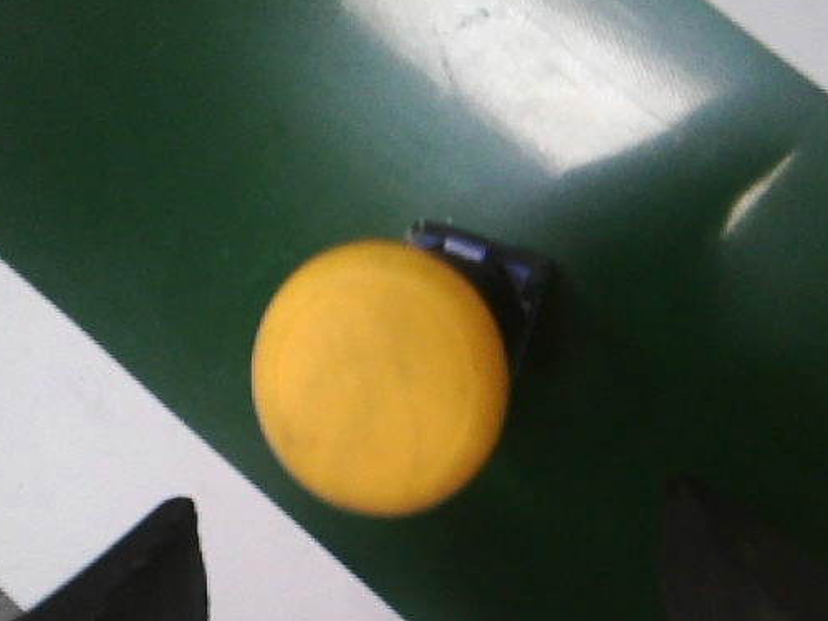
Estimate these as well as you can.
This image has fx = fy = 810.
Report the depth value at the yellow button at (381,371). Roughly is fine. 4 in
Would a 3 in slot accommodate the yellow button at (381,371) widthwise? Yes or no? yes
